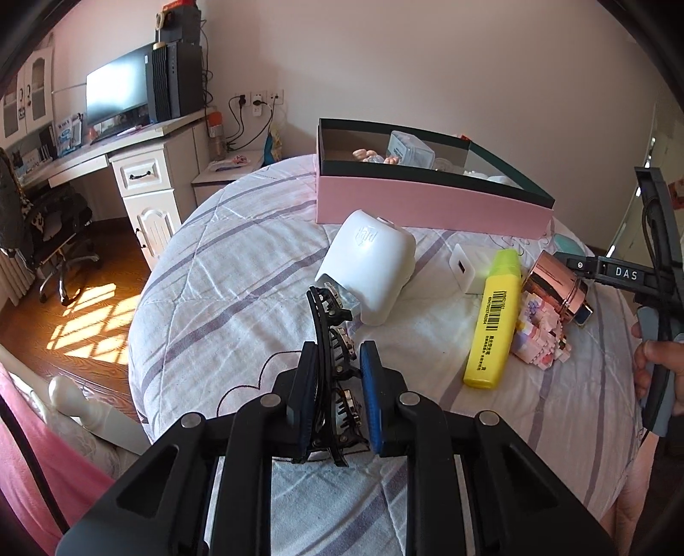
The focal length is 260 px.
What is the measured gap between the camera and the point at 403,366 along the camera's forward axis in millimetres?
130

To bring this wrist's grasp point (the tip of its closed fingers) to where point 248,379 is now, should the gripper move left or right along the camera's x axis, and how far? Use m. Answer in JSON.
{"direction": "left", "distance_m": 0.043}

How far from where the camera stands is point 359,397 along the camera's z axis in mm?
106

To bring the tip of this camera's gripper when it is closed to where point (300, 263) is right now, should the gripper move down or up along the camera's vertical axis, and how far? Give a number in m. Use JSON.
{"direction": "up", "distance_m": 0.048}

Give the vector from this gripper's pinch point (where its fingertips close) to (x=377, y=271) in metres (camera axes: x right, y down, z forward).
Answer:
(0.022, -0.040, 0.010)

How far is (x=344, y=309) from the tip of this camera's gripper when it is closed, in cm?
2.2

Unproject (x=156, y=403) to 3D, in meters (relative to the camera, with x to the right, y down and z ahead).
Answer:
(-0.093, 0.063, 0.102)

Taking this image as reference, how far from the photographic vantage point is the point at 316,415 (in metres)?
0.090

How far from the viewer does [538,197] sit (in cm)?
22.1

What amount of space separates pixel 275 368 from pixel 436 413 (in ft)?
0.272

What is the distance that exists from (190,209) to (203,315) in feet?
3.548

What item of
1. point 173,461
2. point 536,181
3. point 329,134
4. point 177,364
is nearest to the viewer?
point 173,461

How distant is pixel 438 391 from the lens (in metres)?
0.119

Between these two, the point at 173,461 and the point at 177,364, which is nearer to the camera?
the point at 173,461

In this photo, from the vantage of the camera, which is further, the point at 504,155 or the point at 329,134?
the point at 504,155

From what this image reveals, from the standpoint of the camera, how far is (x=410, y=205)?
0.738 ft

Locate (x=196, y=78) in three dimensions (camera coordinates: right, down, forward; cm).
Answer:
(-65.3, -94.3, 81.6)

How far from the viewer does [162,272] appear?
0.167 meters

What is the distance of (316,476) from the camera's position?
0.285ft

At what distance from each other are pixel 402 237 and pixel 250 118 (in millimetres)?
1356

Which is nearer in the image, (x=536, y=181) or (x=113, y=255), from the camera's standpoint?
(x=113, y=255)

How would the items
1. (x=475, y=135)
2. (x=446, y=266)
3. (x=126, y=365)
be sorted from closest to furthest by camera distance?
(x=446, y=266), (x=126, y=365), (x=475, y=135)

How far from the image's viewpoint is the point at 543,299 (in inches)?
6.04

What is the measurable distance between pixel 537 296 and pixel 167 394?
0.241 meters

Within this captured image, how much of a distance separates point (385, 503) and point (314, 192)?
274mm

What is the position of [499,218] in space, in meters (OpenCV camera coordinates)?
(0.173, -0.067, 0.237)

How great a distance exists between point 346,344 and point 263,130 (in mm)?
1377
